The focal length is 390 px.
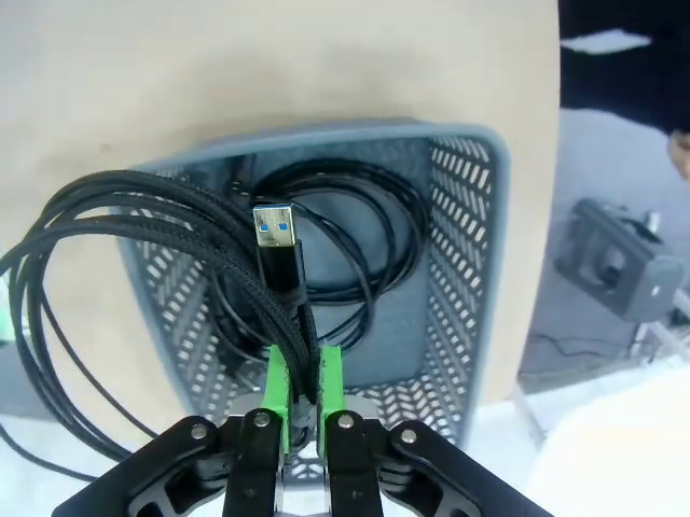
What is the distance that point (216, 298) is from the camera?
312 mm

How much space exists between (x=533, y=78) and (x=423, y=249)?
0.612 ft

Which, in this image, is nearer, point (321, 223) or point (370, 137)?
point (370, 137)

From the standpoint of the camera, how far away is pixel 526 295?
15.46 inches

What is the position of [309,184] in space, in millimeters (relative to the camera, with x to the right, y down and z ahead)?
(-28, -67, 310)

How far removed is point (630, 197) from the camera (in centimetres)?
127.2

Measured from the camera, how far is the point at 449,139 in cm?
26.3

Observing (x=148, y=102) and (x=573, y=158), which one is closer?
(x=148, y=102)

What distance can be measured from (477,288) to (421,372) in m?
0.20

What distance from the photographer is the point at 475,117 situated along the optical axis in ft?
1.00

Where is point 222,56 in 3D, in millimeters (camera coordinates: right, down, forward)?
(-95, -165, 267)

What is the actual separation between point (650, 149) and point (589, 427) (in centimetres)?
127.8

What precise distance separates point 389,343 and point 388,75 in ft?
0.85

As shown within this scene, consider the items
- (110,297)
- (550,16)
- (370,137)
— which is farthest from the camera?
(110,297)

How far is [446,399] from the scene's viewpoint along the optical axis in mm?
349

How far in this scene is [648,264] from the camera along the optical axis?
38.73 inches

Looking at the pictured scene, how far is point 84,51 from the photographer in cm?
24.5

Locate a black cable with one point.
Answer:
(232, 264)
